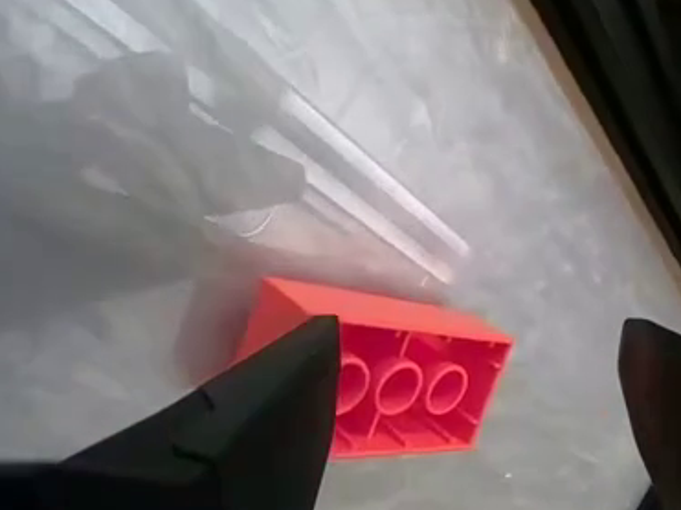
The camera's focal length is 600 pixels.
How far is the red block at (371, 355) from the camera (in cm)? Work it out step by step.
Actual span ~ 3.6 cm
Opposite edges: (353, 457), (382, 298)
Span in the image = sqrt((382 - 353)**2 + (457 - 298)**2) = 162 px
Distance from the camera = focal length * actual span / span in the image = 600 * 3.6 / 162 = 13.3 cm
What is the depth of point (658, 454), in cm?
9.2
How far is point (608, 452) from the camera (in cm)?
26.9
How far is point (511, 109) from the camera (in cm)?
16.1
